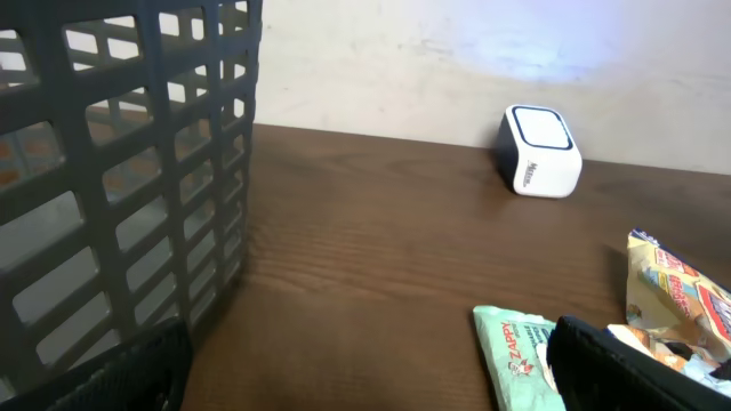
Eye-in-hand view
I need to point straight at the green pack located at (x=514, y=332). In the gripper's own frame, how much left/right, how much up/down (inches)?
right: 4 inches, down: 5 inches
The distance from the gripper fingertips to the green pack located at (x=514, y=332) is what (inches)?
8 inches
